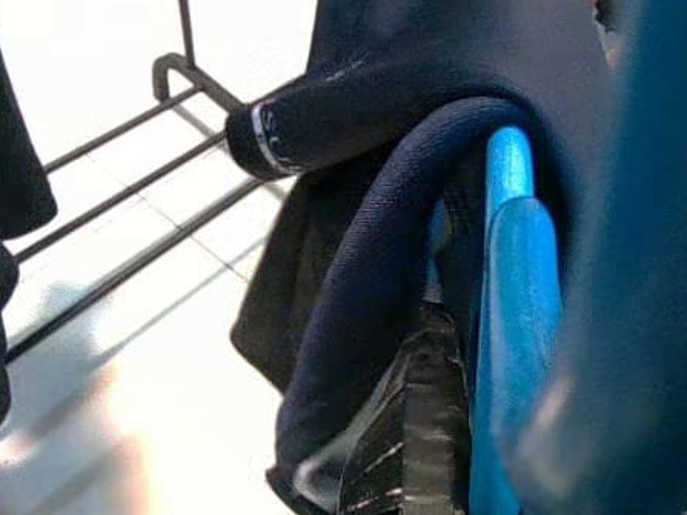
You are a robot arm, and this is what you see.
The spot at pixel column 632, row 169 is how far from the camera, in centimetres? 7.1 cm
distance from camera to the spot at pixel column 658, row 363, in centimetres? 7.0 cm
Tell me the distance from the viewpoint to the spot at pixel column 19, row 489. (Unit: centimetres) 76.1 cm
